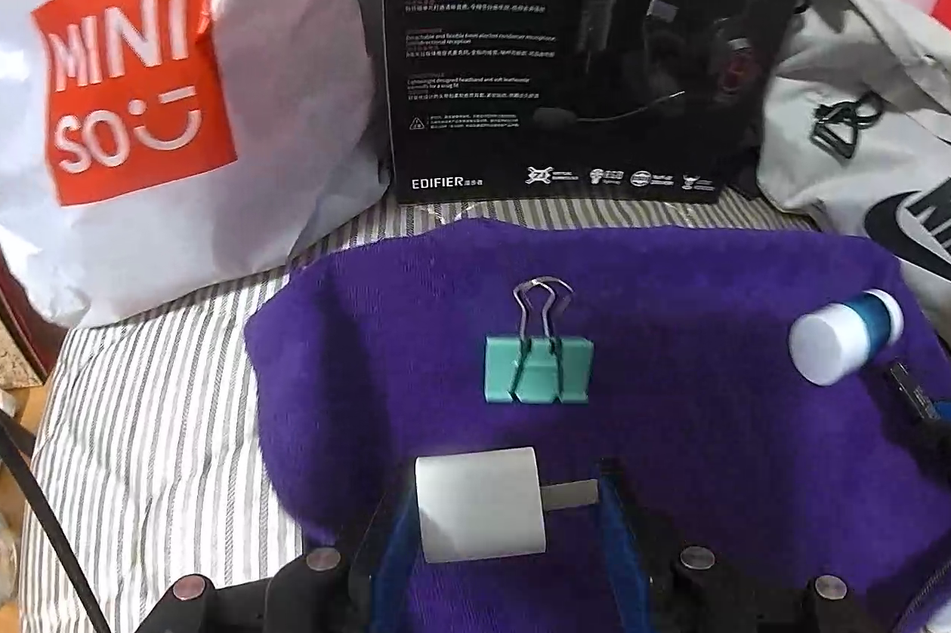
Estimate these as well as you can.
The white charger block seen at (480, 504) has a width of 2.7cm.
